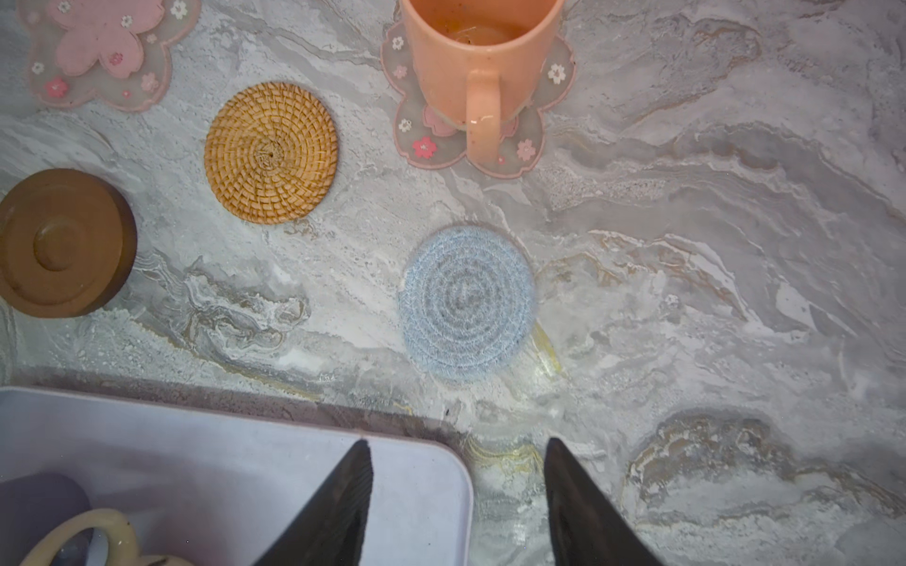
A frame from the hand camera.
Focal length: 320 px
The planar move that aligns the end effector with the rattan seen at (272, 134) is 14.7 centimeters to the left and 7.0 centimeters up.
Measured along the approach axis, the fingertips are short of the rattan seen at (272, 134) by 21.1 centimeters.
The grey-blue coaster seen at (467, 295) sits 15.3 centimeters from the gripper's fingertips.
